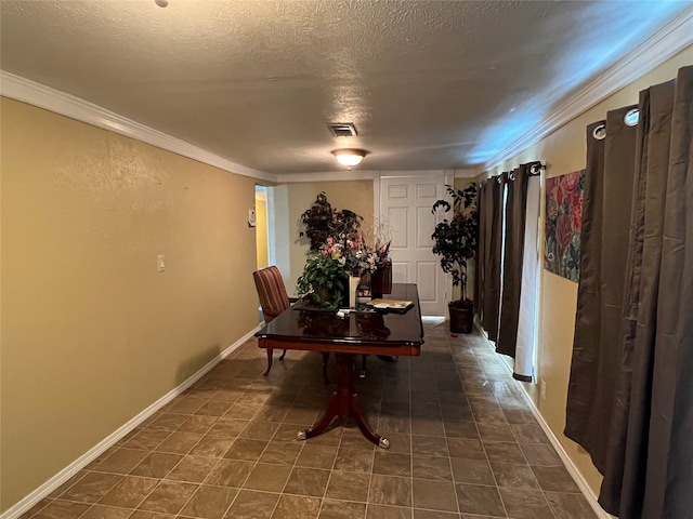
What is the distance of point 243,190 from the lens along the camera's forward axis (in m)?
4.37

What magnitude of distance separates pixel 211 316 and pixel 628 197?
3432 millimetres

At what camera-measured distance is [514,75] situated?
1.72m

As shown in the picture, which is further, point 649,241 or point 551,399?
point 551,399

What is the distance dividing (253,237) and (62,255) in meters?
2.71

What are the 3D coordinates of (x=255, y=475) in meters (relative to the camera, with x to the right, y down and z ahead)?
(-0.53, 1.24, 2.08)

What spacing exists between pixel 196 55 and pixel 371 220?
3985 millimetres

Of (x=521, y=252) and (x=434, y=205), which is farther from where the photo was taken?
(x=434, y=205)

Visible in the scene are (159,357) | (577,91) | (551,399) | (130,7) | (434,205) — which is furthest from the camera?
(434,205)

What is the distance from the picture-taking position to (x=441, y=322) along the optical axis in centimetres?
511

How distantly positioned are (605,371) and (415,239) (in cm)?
375

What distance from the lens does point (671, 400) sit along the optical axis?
1144 mm

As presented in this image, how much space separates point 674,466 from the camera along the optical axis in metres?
1.15

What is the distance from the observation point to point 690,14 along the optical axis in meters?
1.19

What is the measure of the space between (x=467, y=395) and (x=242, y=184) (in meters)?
3.33

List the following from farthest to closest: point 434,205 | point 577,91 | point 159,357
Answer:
point 434,205 → point 159,357 → point 577,91

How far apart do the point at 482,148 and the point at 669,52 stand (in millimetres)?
2206

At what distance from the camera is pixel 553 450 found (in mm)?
2264

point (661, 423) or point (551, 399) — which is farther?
point (551, 399)

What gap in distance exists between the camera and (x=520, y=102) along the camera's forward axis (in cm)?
212

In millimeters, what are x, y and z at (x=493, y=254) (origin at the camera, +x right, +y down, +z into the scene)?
(1415, -47, 3479)

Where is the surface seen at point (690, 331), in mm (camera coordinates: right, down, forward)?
(1050, 220, 1102)

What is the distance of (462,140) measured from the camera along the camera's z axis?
311 cm
